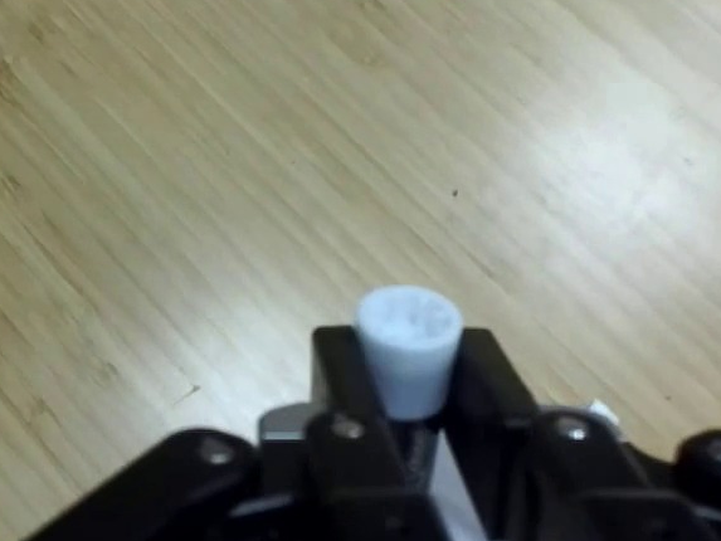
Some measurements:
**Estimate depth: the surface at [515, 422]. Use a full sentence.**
From where the picture was taken, the surface at [515, 422] is about 14.0cm away.

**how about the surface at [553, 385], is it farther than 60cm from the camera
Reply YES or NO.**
NO

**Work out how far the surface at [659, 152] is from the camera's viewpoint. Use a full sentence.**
Seen from the camera, the surface at [659, 152] lies at a depth of 33.0cm.

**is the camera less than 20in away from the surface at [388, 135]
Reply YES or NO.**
YES

